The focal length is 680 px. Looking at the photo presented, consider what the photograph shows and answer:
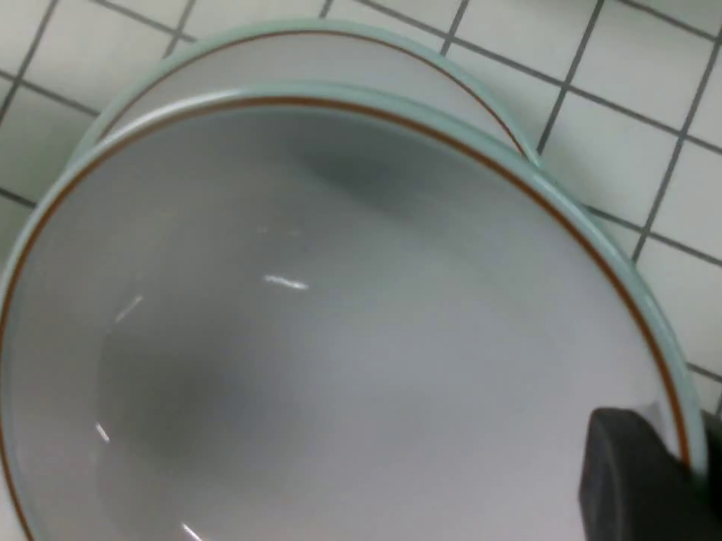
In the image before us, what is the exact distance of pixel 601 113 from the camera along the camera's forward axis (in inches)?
10.22

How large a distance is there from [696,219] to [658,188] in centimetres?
1.9

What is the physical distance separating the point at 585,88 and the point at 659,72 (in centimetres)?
3.0

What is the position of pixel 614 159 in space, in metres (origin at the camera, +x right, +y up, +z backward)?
(0.097, 0.043, -0.258)

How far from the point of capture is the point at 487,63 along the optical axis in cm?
26.3

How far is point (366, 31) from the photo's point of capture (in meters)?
0.260

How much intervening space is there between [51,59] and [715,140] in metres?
0.256

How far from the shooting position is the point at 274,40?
0.256m

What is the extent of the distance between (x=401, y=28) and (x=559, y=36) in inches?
2.40

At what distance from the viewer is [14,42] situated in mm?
272

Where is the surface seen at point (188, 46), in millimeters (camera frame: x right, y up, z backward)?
(-65, 85, -267)

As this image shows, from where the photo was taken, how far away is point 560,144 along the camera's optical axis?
25.9 cm

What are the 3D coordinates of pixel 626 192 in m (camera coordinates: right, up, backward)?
(0.101, 0.030, -0.256)

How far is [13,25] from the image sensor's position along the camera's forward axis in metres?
0.272

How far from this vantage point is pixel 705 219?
0.254 meters

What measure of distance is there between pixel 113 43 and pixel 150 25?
16 mm

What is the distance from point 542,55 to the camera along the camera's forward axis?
10.35 inches

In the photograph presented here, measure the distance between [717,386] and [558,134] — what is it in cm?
11.2
